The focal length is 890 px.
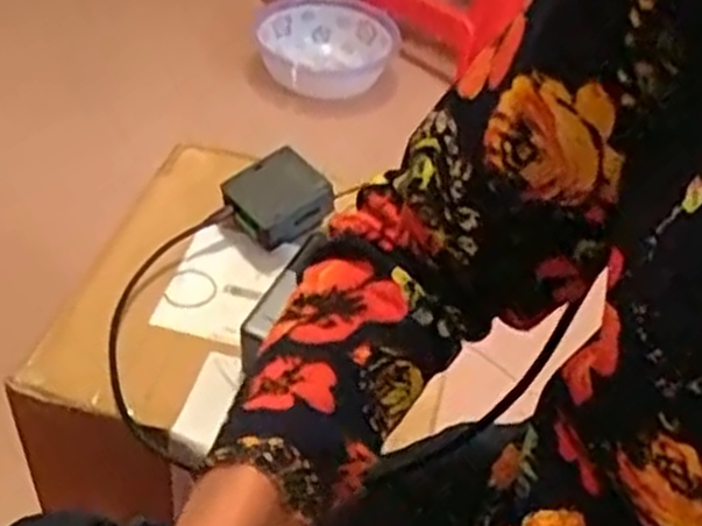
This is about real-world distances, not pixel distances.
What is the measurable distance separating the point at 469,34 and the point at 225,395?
147.4 cm

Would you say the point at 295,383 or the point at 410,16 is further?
the point at 410,16

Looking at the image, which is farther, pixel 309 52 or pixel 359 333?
pixel 309 52

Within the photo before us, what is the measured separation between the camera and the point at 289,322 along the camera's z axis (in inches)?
14.14

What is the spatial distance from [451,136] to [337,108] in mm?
1534

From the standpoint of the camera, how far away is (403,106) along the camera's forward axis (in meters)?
2.02

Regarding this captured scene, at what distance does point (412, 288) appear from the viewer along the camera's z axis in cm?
37.5

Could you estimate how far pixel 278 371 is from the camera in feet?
1.12

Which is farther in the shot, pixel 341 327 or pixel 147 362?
pixel 147 362

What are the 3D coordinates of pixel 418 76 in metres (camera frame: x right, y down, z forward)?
(0.145, -0.404, 1.953)

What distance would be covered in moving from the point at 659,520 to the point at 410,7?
1819 millimetres

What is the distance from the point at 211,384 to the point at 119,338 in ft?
0.29

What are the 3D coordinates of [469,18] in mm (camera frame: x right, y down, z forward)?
(256, -529, 1960)

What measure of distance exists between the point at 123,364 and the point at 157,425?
0.200ft

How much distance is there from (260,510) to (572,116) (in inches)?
6.87

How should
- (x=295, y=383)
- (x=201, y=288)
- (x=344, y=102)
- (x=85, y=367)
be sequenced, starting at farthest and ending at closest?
(x=344, y=102) > (x=201, y=288) > (x=85, y=367) > (x=295, y=383)

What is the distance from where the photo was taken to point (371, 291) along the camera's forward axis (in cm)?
36.9

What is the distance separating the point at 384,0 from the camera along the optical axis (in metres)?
2.01

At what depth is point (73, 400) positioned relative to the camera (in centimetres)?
66.5

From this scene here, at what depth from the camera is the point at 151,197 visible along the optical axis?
0.84 metres

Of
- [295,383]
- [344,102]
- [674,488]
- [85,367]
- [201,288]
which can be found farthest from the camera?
[344,102]

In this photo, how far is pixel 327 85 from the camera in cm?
178.8

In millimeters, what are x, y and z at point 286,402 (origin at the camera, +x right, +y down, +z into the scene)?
(-24, 52, 329)
